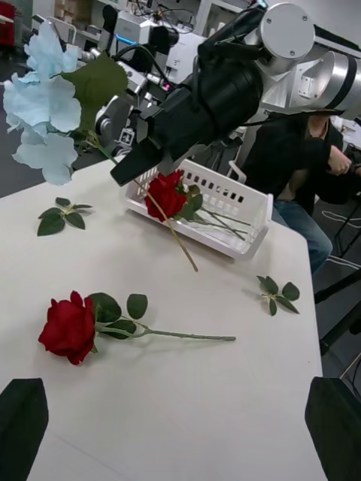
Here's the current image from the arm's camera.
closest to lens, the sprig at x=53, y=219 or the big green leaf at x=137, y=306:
the big green leaf
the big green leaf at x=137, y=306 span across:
30 mm
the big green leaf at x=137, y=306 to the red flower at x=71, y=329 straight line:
113 mm
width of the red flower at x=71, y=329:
64 mm
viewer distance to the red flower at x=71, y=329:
368 mm
